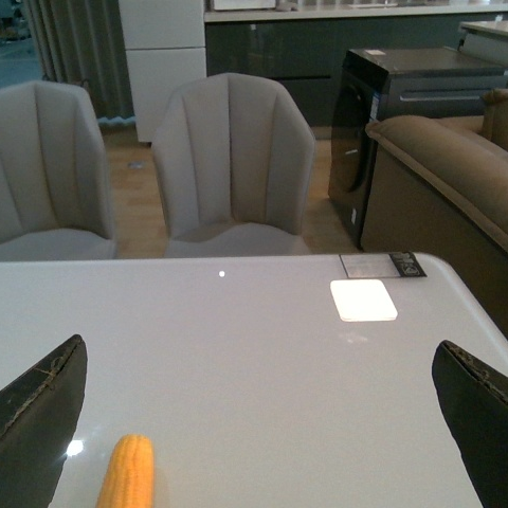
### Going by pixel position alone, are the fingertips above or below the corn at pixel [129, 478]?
In the frame, the fingertips are above the corn at pixel [129, 478].

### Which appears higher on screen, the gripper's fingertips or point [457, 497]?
The gripper's fingertips are higher in the picture.

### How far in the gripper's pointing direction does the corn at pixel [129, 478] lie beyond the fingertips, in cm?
Around 14.7 cm to go.

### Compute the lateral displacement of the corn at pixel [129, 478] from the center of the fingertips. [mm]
Maybe 92 mm left.

